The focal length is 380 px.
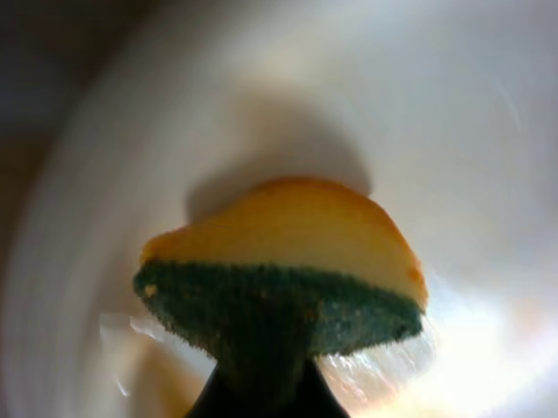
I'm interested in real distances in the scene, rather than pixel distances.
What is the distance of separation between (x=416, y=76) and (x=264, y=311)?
0.175 ft

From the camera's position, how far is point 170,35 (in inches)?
2.46

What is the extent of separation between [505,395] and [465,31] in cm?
11.9

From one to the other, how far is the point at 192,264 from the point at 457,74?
0.06 metres

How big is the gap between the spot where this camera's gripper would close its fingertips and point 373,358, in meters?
0.04

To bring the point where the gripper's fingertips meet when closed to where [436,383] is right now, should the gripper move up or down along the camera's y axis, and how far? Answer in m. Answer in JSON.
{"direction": "down", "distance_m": 0.021}

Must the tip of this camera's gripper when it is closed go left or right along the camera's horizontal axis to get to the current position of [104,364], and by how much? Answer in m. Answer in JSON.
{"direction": "left", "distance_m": 0.039}

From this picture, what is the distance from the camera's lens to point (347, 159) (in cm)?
8.0

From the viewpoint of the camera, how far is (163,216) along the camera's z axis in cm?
7.8

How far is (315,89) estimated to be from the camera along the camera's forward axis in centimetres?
7.3

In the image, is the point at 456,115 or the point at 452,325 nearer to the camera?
the point at 456,115

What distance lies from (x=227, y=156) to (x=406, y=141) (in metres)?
0.04

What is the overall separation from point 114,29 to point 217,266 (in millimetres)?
44

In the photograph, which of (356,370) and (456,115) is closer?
(456,115)

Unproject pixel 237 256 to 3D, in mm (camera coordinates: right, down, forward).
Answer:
(-8, 9, 72)

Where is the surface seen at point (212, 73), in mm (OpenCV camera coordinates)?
(-12, -24, 68)

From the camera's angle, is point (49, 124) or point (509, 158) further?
point (509, 158)

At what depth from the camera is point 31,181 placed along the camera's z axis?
0.07 meters

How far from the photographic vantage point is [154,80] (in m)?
0.07

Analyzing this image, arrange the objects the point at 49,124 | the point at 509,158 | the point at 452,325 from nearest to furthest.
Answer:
the point at 49,124 → the point at 509,158 → the point at 452,325

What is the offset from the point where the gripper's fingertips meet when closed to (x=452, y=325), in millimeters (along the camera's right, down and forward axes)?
(53, -1, 12)

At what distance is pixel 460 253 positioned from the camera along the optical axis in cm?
9.5

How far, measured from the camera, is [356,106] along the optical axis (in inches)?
2.97

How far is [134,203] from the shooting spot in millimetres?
76

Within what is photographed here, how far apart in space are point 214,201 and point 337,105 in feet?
0.10

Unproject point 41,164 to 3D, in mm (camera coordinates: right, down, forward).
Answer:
(-43, -8, 66)

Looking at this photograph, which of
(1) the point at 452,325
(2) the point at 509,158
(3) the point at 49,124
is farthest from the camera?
(1) the point at 452,325
